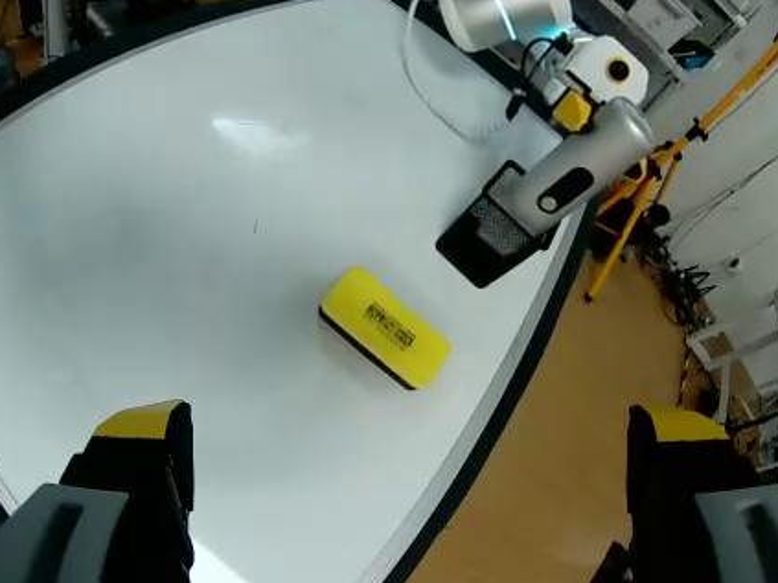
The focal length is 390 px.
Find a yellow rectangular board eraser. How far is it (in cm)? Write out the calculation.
Pixel: (407, 348)
Edges: (335, 286), (437, 374)
Span in pixels = √((437 - 335)² + (374 - 286)²) = 135 px
True span ≈ 10.9 cm
Depth = focal length × true span / span in pixels = 390 × 10.9 / 135 = 31.5 cm
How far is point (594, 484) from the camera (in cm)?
120.6
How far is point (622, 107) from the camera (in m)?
0.235
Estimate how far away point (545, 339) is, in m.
0.414
